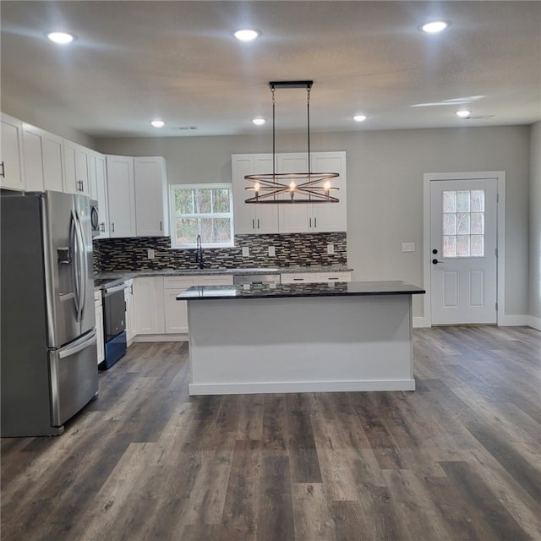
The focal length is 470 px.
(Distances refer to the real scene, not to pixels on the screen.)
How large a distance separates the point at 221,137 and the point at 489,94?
10.8ft

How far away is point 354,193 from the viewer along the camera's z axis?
6.39m

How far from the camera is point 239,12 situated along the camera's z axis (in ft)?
8.71

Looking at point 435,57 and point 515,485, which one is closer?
point 515,485

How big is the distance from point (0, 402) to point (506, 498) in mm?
3171

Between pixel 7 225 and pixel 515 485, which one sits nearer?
pixel 515 485

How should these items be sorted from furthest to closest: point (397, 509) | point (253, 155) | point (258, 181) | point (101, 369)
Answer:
point (253, 155), point (101, 369), point (258, 181), point (397, 509)

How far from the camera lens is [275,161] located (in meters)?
6.00

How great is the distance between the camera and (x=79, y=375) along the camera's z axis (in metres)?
3.59

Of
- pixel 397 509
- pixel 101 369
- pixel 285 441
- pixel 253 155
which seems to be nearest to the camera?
pixel 397 509

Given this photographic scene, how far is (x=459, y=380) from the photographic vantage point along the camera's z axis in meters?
4.19

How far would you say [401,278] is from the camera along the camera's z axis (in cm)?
642

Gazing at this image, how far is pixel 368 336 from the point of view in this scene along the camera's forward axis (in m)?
3.99

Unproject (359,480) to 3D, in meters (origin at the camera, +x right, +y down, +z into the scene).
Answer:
(0.49, 1.15, 2.58)

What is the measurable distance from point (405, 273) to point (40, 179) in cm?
455

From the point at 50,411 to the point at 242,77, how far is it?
2.90 meters

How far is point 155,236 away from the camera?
6172mm

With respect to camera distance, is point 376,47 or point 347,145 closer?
point 376,47

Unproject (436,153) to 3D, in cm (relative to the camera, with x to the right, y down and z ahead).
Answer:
(223, -157, 634)

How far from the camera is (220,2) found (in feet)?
8.37

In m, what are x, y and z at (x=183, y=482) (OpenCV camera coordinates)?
(-0.48, 1.17, 2.61)

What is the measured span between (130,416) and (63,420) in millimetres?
474

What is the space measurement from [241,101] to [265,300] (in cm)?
201
